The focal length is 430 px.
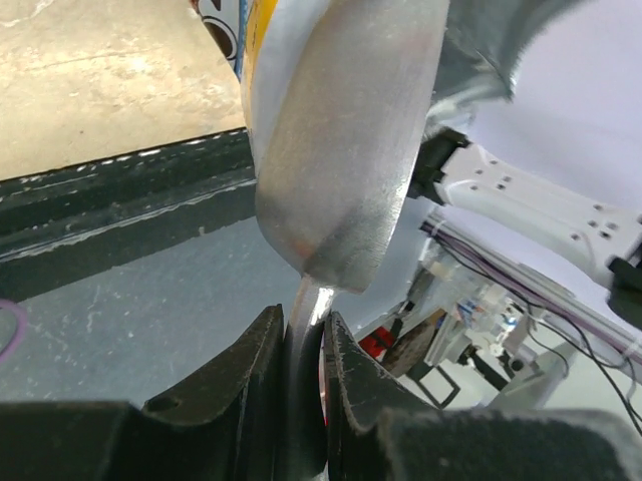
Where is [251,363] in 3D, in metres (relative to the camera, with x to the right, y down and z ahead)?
(-0.015, 0.027, 0.094)

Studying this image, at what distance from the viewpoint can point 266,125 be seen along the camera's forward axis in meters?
0.122

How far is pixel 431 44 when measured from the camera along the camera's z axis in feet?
0.351

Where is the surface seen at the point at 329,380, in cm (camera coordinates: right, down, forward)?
(0.2, 2.7, 8.3)

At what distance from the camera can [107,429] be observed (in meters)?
0.032

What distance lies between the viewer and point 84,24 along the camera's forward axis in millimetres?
297

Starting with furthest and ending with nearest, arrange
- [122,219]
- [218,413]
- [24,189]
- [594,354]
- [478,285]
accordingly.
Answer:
[478,285], [594,354], [122,219], [24,189], [218,413]

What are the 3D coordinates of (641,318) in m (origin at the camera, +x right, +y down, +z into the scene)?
(0.272, 0.066, 0.357)

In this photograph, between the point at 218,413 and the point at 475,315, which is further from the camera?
the point at 475,315

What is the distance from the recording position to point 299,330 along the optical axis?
11.6 centimetres

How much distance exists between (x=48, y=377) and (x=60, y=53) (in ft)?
1.032

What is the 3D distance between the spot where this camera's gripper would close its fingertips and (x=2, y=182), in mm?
287

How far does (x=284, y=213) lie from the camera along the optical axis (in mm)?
117

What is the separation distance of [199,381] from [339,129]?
0.224 ft

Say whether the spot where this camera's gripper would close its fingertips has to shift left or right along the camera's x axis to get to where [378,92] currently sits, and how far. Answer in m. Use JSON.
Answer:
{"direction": "right", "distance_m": 0.021}

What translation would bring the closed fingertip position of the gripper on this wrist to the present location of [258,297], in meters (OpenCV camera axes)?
(-0.084, 0.056, 0.471)

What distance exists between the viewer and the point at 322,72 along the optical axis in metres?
0.114

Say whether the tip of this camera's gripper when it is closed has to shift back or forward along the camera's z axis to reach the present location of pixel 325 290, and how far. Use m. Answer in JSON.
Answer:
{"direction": "back", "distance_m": 0.029}

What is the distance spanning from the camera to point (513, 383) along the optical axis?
3.011 ft

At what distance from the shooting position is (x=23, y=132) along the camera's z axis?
0.307 m

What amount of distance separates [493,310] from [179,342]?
66.9 cm

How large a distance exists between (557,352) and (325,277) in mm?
903

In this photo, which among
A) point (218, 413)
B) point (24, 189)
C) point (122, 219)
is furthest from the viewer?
point (122, 219)

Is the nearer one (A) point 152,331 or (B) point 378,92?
(B) point 378,92

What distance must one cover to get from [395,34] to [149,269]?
402 mm

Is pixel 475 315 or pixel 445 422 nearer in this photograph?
pixel 445 422

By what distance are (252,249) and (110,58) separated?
0.918 ft
